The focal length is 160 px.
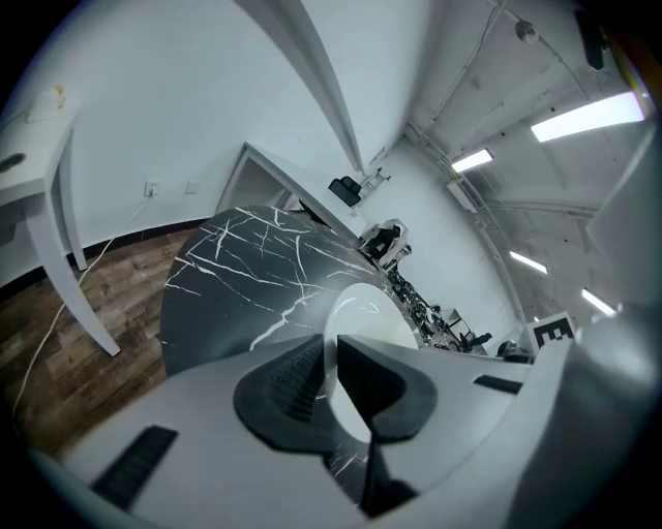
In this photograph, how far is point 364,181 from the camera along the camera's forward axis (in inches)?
153.26

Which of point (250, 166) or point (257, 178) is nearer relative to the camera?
point (250, 166)

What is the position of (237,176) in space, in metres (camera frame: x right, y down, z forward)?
(-0.653, -0.605, 0.929)

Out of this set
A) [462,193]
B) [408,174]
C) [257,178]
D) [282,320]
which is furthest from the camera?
[408,174]

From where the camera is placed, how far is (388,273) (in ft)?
11.720

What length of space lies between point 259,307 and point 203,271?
96 millimetres

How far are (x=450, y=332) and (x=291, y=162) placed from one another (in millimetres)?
5184

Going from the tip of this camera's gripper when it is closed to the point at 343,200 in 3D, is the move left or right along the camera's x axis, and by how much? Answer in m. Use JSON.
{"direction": "right", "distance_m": 0.199}

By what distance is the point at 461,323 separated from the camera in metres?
3.607

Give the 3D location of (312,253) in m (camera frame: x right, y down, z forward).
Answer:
(-0.047, -0.022, 0.436)

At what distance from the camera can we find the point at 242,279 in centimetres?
22.4

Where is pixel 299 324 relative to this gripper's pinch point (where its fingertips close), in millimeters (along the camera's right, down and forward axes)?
(-56, 49, 127)

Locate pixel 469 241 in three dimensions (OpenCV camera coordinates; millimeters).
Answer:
(3934, -566, 3515)

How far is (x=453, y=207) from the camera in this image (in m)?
3.438

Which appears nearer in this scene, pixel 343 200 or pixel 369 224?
pixel 343 200

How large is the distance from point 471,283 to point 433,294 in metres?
1.250

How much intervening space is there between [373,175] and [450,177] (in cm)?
207.2

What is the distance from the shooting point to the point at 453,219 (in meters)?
3.516

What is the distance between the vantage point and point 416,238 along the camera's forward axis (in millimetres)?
3913

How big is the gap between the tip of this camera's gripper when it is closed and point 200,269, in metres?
0.207

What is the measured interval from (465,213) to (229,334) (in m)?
5.222

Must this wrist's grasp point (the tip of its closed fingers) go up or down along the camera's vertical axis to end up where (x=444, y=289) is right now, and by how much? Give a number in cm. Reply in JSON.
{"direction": "down", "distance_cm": 80.4}

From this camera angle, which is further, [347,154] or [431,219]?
[431,219]

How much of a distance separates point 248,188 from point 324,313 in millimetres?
1341

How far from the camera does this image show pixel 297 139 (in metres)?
1.176

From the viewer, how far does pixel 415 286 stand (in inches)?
166.26

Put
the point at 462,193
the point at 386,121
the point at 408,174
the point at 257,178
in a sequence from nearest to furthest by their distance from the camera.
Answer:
the point at 257,178
the point at 386,121
the point at 462,193
the point at 408,174
